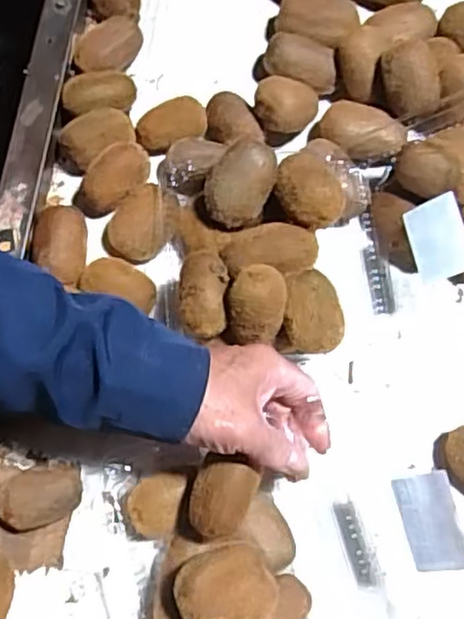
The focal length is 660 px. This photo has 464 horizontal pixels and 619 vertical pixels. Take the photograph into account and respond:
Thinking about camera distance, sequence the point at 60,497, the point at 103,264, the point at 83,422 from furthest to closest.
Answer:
1. the point at 103,264
2. the point at 60,497
3. the point at 83,422

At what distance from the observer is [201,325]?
452mm

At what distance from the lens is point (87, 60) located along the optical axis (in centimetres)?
55.3

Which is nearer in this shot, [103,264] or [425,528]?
[425,528]

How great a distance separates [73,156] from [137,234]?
0.089 meters

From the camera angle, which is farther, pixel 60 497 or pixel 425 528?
pixel 60 497

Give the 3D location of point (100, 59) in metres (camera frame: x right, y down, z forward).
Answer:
(-0.110, -0.209, 0.554)

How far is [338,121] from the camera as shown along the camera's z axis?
1.777ft

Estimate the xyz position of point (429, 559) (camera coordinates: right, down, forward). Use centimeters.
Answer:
(12.2, 15.4, 40.3)

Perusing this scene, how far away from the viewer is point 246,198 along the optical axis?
1.559 feet

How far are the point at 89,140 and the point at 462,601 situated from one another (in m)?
0.447

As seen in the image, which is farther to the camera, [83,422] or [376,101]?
[376,101]

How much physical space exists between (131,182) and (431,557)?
1.118ft

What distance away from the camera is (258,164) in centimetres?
47.3

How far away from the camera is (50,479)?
451 millimetres

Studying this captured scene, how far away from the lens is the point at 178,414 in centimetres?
37.2

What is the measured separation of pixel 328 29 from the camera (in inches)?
22.78

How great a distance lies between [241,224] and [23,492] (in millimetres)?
242

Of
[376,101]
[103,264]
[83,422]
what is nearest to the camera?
[83,422]

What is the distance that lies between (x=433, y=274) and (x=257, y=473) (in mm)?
193

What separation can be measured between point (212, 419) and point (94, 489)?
0.487 feet

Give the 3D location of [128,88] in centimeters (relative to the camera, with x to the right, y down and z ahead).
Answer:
(-8.5, -18.2, 54.6)

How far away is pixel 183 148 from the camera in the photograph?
522mm
